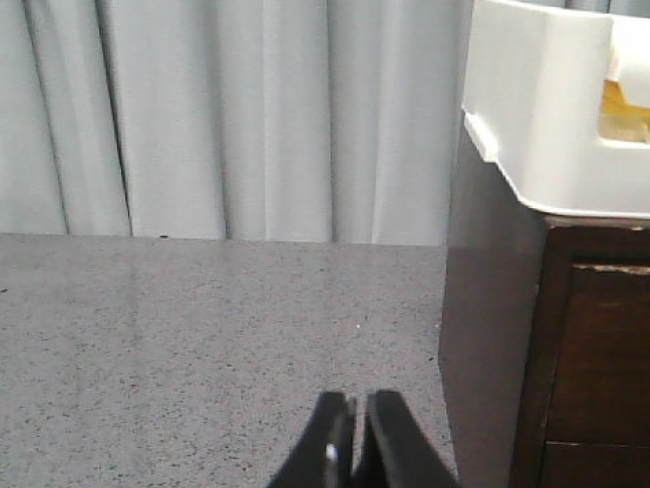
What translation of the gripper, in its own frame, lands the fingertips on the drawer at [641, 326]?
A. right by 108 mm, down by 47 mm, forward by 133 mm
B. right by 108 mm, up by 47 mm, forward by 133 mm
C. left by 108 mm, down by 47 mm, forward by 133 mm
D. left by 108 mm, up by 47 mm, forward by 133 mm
A. right by 108 mm, down by 47 mm, forward by 133 mm

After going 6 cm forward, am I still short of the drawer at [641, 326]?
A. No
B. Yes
B. Yes

